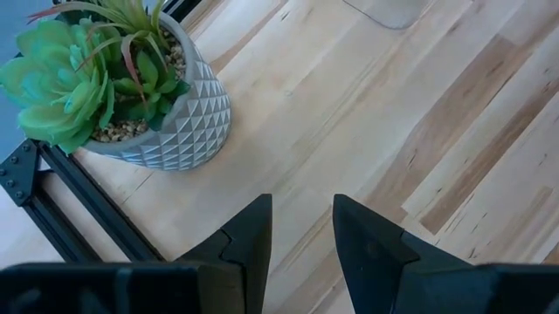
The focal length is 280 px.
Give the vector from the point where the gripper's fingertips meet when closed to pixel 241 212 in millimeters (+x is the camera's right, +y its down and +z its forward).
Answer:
(-22, -3, -22)

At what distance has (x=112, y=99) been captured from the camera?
0.20 m

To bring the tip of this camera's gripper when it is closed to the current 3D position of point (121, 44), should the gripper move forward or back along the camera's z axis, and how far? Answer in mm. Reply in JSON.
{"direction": "forward", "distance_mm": 78}

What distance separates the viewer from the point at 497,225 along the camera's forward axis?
28.9cm

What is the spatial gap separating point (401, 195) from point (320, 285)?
12.9cm

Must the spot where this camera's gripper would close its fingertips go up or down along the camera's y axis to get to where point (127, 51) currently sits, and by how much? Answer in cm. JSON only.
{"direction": "up", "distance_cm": 9.1}

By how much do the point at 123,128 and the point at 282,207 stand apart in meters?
0.18

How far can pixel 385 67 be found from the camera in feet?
1.10

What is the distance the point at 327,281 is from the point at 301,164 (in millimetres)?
129

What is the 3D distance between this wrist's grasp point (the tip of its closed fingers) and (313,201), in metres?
0.21

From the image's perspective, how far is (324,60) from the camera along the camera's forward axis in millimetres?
347

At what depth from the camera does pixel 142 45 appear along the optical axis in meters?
0.21

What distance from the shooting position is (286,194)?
0.32m

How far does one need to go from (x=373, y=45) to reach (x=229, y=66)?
18.1cm

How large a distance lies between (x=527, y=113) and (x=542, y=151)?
43 millimetres

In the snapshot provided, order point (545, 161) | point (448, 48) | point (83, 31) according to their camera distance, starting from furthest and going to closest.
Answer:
point (448, 48) > point (545, 161) > point (83, 31)

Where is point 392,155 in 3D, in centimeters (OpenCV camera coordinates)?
(12.4, -0.4, 31.5)

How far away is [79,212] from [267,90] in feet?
0.91

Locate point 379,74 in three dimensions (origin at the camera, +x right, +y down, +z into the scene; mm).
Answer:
(116, -101, 335)

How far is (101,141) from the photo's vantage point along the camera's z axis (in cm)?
22.2

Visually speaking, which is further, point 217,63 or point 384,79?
point 217,63

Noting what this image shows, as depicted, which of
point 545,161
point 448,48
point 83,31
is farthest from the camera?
point 448,48

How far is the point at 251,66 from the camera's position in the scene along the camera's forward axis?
35.7 centimetres

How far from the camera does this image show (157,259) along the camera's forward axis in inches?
12.53

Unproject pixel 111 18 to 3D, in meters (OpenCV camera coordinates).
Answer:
(-0.120, -0.099, 0.197)
